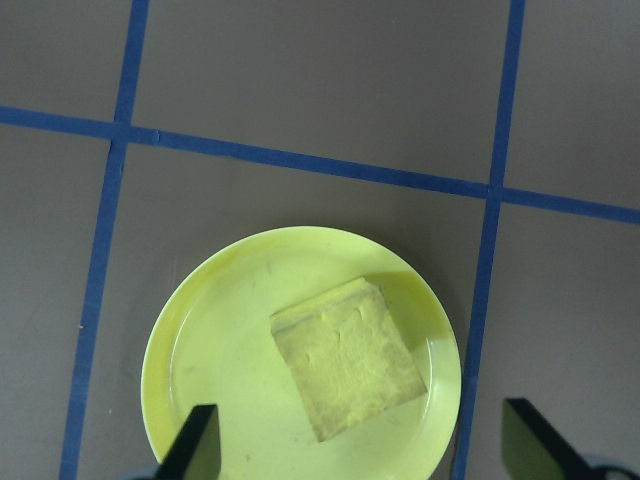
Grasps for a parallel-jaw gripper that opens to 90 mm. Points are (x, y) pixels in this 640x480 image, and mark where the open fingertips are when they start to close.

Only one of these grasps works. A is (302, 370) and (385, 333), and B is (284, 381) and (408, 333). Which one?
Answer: B

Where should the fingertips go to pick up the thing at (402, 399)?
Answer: [[276, 379], [408, 318]]

